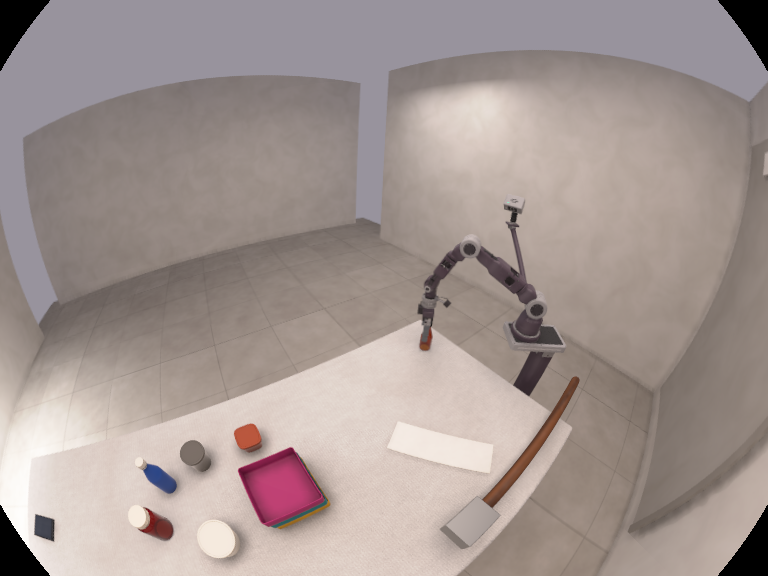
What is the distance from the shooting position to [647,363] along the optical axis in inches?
64.82

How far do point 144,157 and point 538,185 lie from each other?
5316mm

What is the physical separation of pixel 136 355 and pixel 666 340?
5.167m

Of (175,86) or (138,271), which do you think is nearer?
(175,86)

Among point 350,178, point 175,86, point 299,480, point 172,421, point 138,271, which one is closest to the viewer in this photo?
point 299,480

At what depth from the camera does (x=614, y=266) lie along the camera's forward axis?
72.71 inches

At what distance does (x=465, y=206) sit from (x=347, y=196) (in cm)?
283.3

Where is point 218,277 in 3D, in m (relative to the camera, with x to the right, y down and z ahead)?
(-2.312, -0.147, 3.216)

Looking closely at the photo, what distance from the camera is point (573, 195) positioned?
2.013 m

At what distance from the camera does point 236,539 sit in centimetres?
40.3

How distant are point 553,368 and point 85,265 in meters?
6.605

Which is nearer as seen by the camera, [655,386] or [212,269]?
[655,386]

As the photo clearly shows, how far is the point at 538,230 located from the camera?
2.444 meters

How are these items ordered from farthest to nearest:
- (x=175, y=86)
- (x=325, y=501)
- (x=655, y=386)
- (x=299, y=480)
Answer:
(x=175, y=86) → (x=655, y=386) → (x=299, y=480) → (x=325, y=501)

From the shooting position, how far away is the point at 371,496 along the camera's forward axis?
0.618m

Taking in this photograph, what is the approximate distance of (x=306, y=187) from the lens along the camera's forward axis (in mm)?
4551

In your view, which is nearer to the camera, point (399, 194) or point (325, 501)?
point (325, 501)

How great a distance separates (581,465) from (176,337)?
3.673 metres

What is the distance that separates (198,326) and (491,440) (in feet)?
9.095

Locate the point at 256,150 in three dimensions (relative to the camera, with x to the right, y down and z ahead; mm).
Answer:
(-2125, -2292, 3667)

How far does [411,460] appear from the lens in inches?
28.86

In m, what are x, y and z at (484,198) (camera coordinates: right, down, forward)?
(1.191, -1.060, 2.873)

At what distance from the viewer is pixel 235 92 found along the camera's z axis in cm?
294.6
